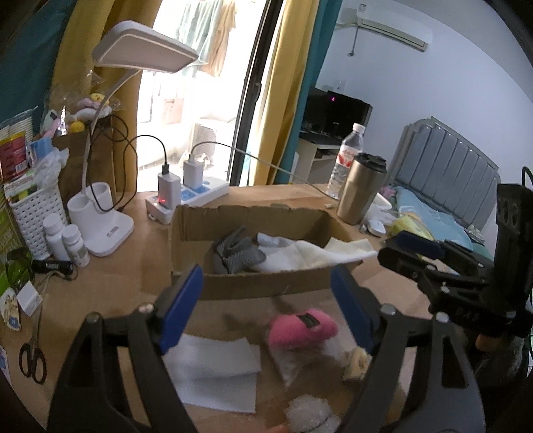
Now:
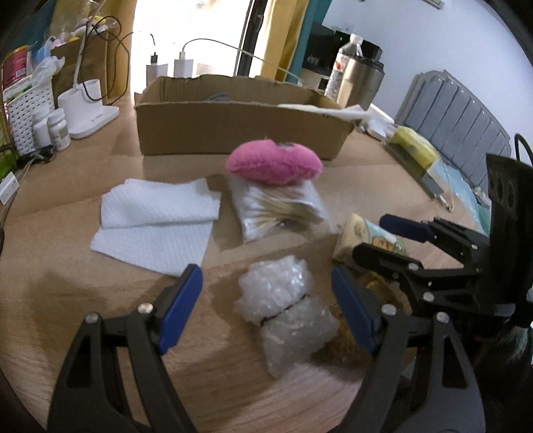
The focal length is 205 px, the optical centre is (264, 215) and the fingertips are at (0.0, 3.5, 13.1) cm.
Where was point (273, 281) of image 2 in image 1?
[308, 415]
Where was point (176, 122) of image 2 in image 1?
[212, 287]
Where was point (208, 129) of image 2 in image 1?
[240, 288]
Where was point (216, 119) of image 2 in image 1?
[248, 284]
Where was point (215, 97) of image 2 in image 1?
[237, 237]
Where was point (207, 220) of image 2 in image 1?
[253, 373]
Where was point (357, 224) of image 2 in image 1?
[361, 357]
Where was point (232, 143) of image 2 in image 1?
[259, 293]
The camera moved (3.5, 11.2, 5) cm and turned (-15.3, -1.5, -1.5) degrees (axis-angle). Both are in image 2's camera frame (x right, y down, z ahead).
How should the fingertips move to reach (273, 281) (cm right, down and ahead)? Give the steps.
In image 1: (308, 415)
Lens distortion: too large to triangulate
Estimated depth ≈ 11.0 cm
Right of the camera ≈ 0.5 cm
Down from the camera ≈ 3.7 cm
From the fingertips = (right, down, depth) - fingertips = (0.5, 3.7, 11.0) - (0.0, 3.5, 13.1) = (0.5, 0.2, -2.1) cm
Would closing now pinch that exact spot? yes
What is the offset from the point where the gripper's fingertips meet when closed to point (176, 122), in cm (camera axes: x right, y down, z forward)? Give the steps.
In image 1: (212, 287)
Lens distortion: too large to triangulate
Estimated depth ≈ 17.7 cm
Right of the camera ≈ -8.9 cm
Down from the camera ≈ -9.4 cm
From the fingertips = (right, down, depth) - fingertips = (-8.9, -9.4, 17.7) - (0.0, 3.5, 13.1) = (-8.9, -12.9, 4.6) cm
Would closing now pinch that exact spot? no
